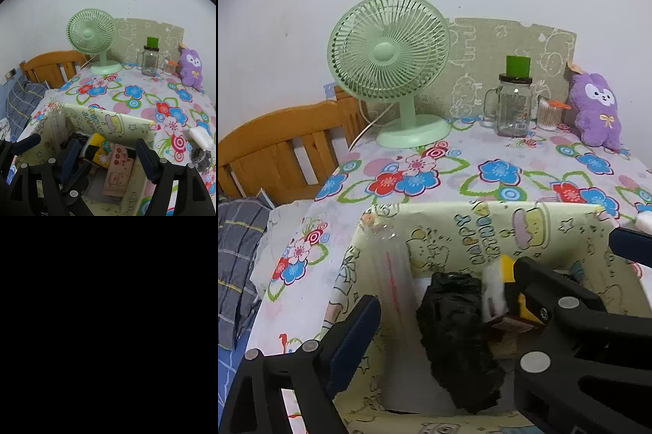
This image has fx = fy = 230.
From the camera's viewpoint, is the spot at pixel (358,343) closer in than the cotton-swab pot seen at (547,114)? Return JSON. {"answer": true}
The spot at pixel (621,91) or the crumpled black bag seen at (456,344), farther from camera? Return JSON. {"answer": "spot at pixel (621,91)"}
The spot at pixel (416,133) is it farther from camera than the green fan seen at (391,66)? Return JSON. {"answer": true}
